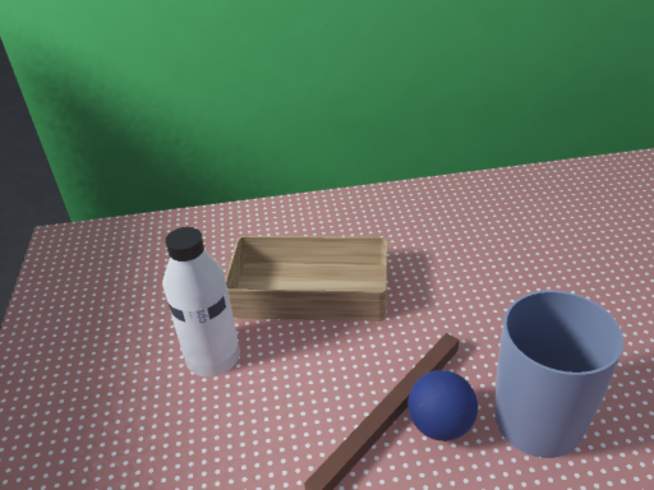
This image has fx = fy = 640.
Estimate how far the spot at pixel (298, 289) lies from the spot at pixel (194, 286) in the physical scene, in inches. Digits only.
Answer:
6.7
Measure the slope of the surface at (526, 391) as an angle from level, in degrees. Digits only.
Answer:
88
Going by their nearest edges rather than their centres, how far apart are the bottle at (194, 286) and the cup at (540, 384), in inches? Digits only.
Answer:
9.2
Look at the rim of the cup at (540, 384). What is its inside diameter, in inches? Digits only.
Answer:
3.2
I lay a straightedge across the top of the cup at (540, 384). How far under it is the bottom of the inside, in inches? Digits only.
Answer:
4.2
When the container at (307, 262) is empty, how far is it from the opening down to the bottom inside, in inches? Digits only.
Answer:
1.5
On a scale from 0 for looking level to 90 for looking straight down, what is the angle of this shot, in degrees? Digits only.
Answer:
39
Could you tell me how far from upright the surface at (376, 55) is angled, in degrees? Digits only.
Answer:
0
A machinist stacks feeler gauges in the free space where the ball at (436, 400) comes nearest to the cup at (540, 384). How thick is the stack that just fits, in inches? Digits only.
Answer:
0.6
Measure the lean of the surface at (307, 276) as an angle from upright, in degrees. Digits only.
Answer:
90
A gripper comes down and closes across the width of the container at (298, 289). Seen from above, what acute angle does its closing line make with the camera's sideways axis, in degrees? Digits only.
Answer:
83
